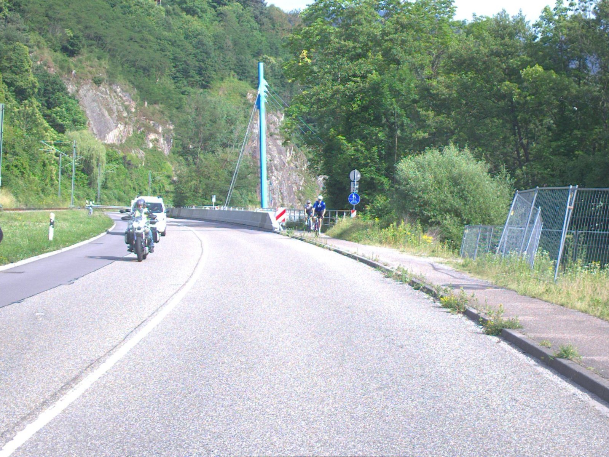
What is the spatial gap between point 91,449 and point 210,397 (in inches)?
90.6

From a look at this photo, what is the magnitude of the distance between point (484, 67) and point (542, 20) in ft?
12.6

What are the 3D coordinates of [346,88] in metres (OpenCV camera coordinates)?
(2.30, -7.65, 71.52)

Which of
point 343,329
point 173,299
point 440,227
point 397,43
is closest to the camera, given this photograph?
point 343,329

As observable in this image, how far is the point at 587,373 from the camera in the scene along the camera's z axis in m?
11.3

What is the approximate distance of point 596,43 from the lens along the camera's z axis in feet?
193

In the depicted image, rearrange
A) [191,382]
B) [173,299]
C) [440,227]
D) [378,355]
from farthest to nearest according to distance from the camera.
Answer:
[440,227] > [173,299] > [378,355] > [191,382]

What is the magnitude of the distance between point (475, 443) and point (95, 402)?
319 centimetres

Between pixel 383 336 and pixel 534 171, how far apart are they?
159 ft

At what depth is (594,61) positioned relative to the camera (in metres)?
65.8

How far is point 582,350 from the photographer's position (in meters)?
12.2

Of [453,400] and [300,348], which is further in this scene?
[300,348]

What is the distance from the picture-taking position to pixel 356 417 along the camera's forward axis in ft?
31.1

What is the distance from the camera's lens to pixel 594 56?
66.1 m

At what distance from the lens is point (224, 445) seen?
828 centimetres

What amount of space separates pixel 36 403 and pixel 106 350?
353cm

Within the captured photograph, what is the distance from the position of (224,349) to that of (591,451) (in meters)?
6.34

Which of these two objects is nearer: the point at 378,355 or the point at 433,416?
the point at 433,416

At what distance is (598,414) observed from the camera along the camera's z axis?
380 inches

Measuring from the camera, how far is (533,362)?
12841mm

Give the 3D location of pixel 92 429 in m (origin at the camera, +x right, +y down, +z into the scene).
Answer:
(-1.43, 1.35, 8.83)

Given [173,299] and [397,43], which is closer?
[173,299]

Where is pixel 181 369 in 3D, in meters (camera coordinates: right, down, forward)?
(-1.14, 1.30, 12.17)
